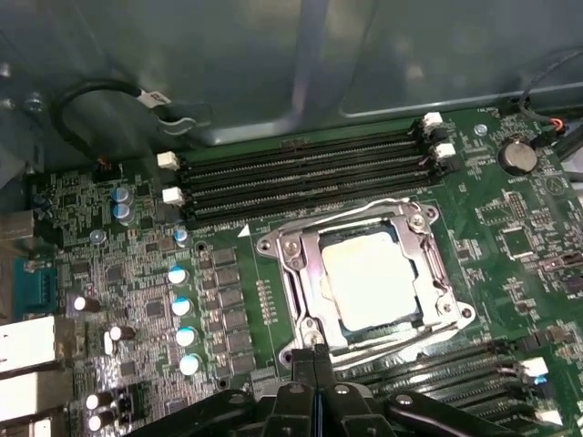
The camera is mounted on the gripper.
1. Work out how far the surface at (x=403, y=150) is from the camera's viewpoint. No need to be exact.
21 cm.
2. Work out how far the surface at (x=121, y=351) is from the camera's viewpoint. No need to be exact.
17 cm.
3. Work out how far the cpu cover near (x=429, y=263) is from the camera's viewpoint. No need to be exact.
19 cm.
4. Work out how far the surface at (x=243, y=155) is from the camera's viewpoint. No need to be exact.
20 cm.
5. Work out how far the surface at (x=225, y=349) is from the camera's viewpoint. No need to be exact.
17 cm.
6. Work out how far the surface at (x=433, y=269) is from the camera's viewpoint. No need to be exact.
19 cm.
